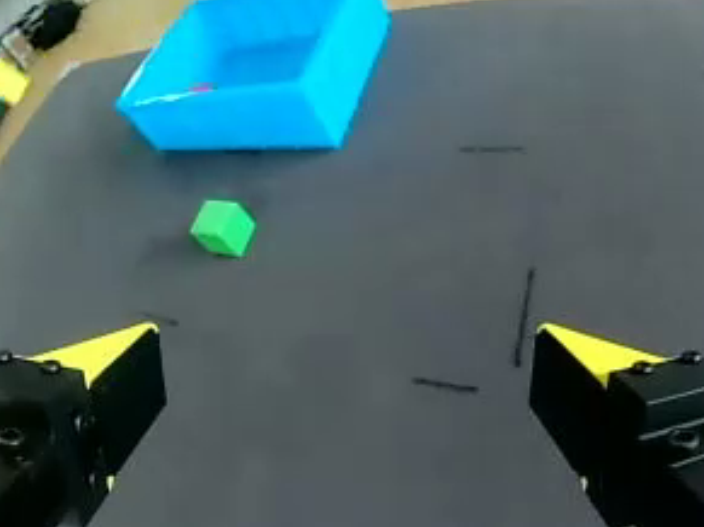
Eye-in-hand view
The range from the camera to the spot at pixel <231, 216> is 14.4 in.
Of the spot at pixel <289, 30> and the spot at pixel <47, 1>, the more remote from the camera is the spot at pixel <47, 1>.
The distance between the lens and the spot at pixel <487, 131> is 13.6 in.
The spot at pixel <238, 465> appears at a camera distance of 11.6 in.
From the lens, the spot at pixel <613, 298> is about 10.0 in away.
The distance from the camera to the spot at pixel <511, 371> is 10.3 in.
